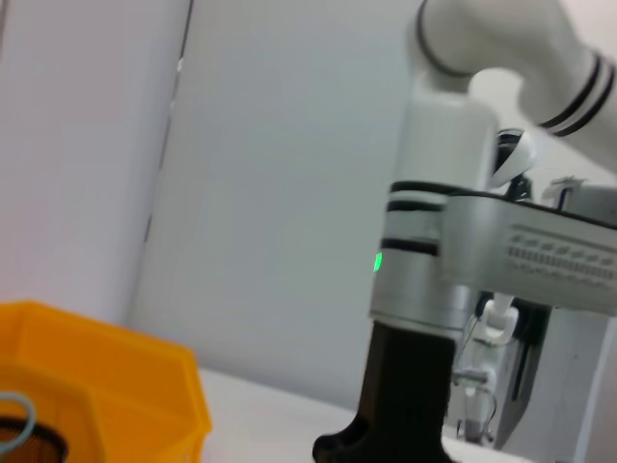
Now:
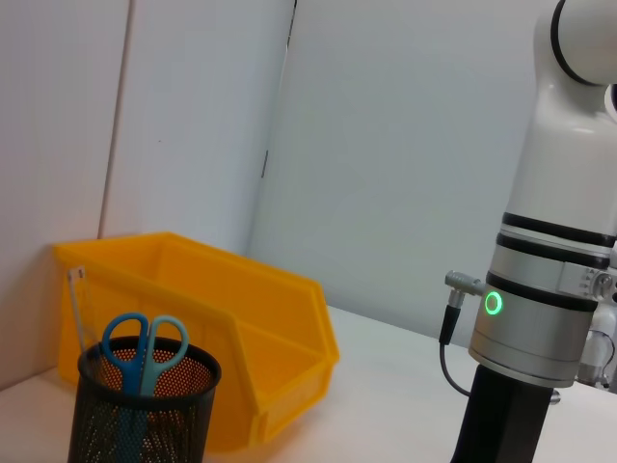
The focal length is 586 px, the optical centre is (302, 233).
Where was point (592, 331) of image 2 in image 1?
[476, 387]
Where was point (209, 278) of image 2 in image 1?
[75, 348]
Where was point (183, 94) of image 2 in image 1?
[54, 157]
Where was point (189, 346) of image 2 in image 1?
[36, 423]
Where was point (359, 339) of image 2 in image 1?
[241, 406]
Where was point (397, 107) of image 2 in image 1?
[279, 175]
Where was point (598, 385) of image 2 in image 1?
[484, 440]
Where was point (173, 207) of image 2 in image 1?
[40, 274]
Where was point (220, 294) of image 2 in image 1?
[86, 366]
